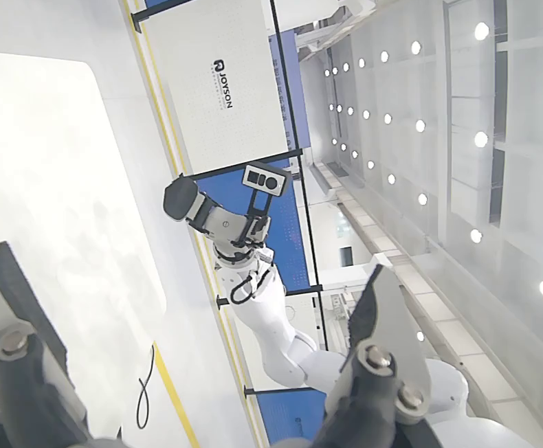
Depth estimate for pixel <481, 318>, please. Somewhere near 546.3 centimetres.
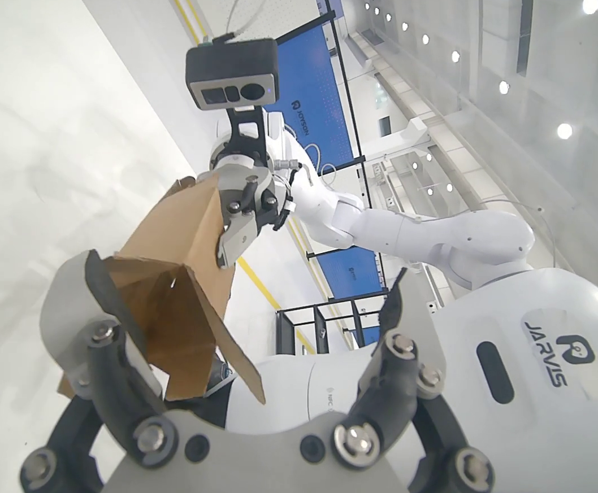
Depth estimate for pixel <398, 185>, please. Somewhere near 603.2 centimetres.
